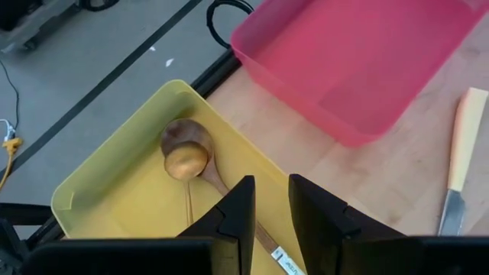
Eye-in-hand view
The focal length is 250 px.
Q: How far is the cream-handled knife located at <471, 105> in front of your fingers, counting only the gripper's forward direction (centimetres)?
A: around 14.8 centimetres
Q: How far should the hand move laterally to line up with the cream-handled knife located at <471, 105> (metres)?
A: right: 0.216 metres
